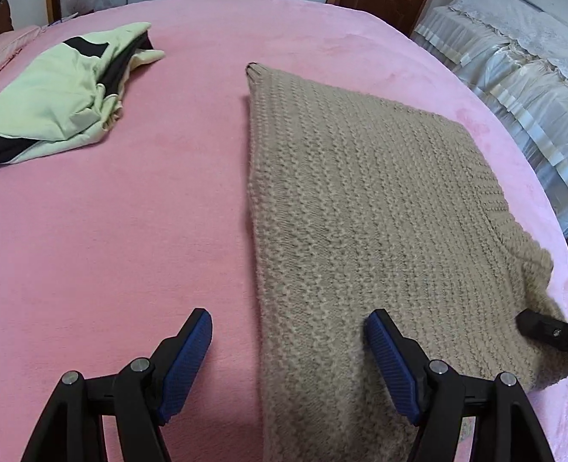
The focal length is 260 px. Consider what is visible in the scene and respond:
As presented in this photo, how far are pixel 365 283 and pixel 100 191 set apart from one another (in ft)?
0.717

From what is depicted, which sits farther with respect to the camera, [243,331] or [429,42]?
[429,42]

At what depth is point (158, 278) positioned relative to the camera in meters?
0.161

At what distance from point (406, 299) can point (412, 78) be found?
51.3 cm

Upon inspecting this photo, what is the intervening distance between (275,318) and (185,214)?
117 millimetres

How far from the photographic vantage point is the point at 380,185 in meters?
0.161

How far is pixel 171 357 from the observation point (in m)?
0.076

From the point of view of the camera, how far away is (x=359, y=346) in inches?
4.21

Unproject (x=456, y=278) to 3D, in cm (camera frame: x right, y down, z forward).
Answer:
(11.1, 2.9, 14.0)

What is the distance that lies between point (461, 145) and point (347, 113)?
0.119 m

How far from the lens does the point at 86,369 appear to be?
4.59 inches

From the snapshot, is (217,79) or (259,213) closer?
(259,213)

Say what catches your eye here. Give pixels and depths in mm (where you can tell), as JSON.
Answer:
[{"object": "pink bed", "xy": [117, 233], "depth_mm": 170}, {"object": "covered sofa", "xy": [534, 97]}, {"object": "folded beige knit sweater", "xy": [365, 221], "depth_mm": 143}]

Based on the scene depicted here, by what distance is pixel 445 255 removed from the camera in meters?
0.146

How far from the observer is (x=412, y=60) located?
1.724 ft

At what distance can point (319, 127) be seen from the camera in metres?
0.175

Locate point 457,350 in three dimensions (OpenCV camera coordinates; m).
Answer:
(0.103, 0.069, 0.118)

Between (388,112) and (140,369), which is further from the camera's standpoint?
(388,112)
